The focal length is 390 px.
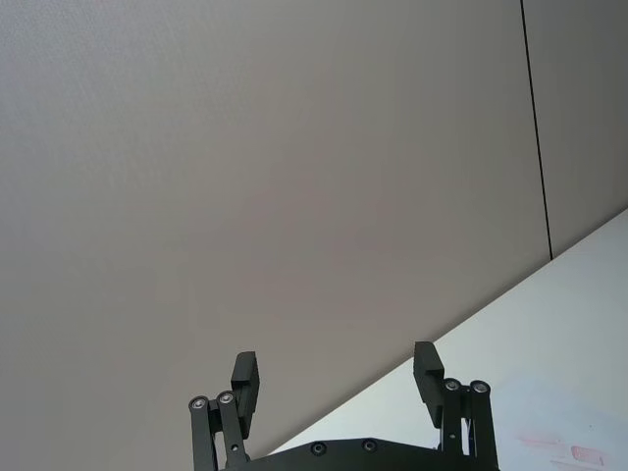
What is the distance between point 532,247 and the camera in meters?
0.569

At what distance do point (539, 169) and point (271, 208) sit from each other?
0.415m

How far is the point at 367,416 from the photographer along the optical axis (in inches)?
15.58

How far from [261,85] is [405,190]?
20.1cm

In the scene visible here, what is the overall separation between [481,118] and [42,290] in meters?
0.502

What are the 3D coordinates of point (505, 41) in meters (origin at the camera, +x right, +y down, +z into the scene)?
(0.246, -0.250, 0.488)

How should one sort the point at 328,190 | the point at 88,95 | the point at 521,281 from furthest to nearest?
1. the point at 521,281
2. the point at 328,190
3. the point at 88,95

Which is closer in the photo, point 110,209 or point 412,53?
point 110,209

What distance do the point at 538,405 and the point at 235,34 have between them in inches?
16.67

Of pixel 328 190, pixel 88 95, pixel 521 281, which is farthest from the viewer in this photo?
pixel 521 281

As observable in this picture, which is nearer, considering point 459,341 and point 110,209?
point 110,209

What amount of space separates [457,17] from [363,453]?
19.28 inches

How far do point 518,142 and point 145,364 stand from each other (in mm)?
528

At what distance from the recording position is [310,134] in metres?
0.379

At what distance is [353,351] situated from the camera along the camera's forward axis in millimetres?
443

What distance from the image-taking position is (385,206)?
1.434ft

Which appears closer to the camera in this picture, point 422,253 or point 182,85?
point 182,85

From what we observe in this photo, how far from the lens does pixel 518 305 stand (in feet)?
1.622

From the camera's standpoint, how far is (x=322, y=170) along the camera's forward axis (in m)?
0.393

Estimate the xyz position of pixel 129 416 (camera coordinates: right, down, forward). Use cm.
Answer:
(-16.2, 15.8, 33.8)

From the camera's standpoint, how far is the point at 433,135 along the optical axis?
0.455 m

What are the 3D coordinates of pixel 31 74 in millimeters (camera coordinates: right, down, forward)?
(-197, -115, 268)

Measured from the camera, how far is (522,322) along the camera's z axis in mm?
462
